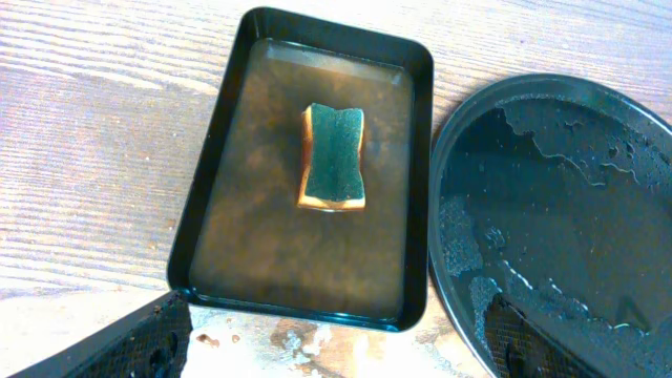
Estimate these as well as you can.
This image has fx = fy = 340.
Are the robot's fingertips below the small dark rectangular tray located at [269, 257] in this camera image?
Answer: Yes.
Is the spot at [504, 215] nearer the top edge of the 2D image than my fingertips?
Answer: Yes.
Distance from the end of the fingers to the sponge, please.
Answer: Around 18.9 cm.
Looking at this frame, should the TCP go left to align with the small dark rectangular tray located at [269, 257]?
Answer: Yes.
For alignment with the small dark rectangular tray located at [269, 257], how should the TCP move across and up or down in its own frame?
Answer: Left: 5.6 cm and down: 10.0 cm.
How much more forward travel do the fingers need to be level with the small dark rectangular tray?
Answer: Around 15.4 cm.
